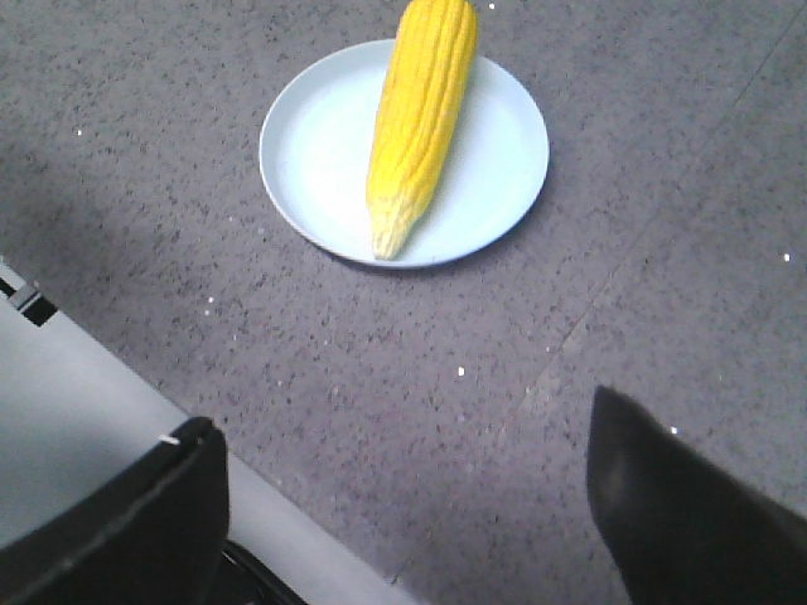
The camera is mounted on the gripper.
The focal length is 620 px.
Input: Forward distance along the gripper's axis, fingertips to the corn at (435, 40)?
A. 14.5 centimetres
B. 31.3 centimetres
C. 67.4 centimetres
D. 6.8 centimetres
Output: B
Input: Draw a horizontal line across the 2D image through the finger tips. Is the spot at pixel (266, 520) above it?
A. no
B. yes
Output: A
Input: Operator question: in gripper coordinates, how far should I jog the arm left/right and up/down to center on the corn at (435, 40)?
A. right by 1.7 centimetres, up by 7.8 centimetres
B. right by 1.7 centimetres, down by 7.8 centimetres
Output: A
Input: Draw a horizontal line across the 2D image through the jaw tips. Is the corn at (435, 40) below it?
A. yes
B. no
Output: B
